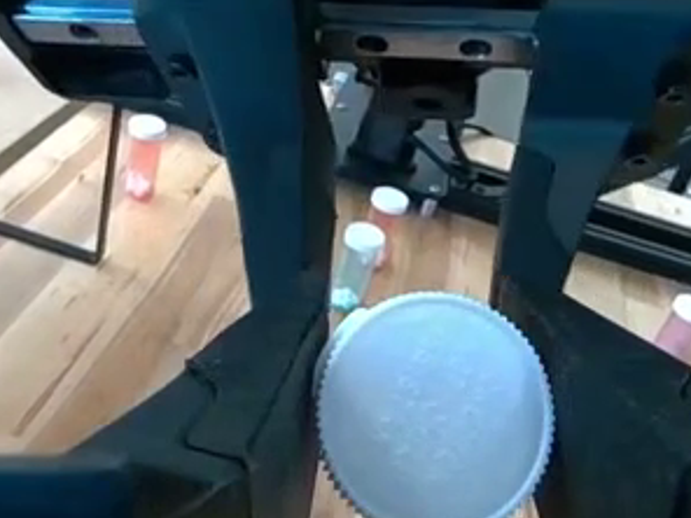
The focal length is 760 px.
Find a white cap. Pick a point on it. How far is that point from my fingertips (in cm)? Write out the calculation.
Where the fingertips would meet: pixel (427, 311), depth ≈ 11.0 cm
White cap: pixel (433, 386), depth ≈ 8.3 cm
Ahead = object depth − fingertip depth = 8.3 − 11.0 = -2.7 cm
Right of the fingertips ≈ -0.2 cm
Down from the fingertips ≈ 0.4 cm
Straight-line distance = √(ahead² + right² + down²) = √((-2.7)² + (-0.2)² + 0.4²) = 2.7 cm
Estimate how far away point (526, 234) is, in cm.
15.6
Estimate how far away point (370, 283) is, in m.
0.57
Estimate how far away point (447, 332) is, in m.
0.09
